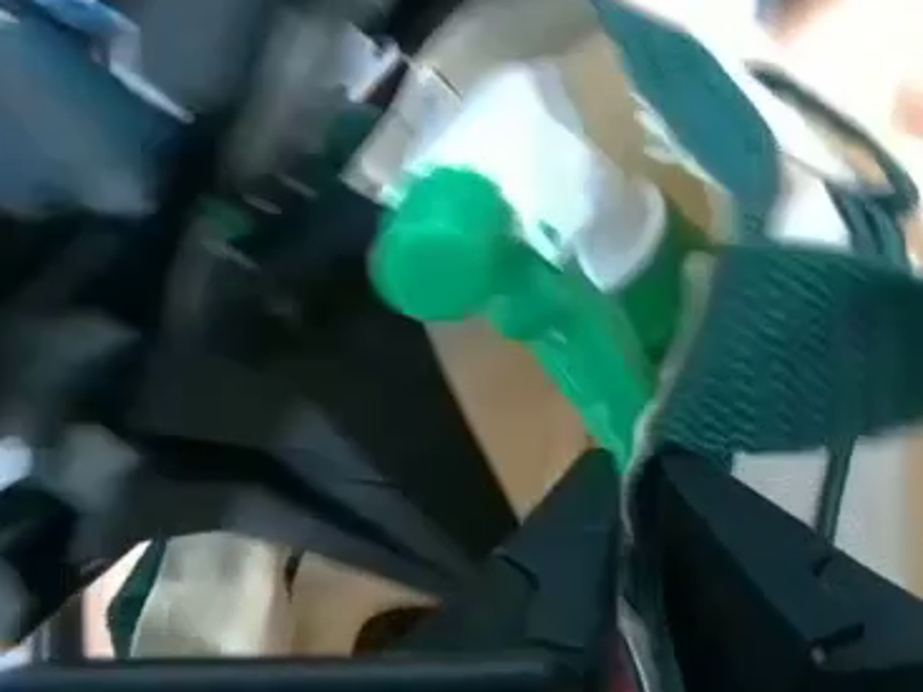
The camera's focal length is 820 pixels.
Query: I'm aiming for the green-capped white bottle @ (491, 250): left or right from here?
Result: Should be left.
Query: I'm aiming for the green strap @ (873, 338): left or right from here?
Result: Should be right.
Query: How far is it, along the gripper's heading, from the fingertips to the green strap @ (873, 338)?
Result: About 0.5 cm.
